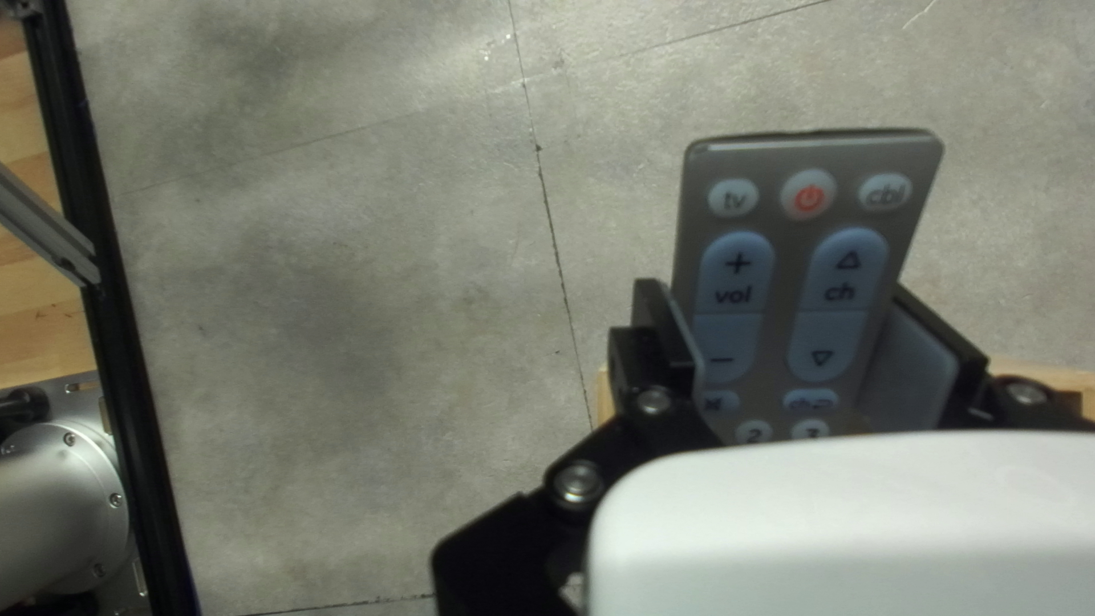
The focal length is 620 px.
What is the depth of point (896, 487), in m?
0.076
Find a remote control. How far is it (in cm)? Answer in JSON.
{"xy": [800, 202], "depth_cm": 12.3}
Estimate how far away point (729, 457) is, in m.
0.082
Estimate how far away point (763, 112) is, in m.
0.337
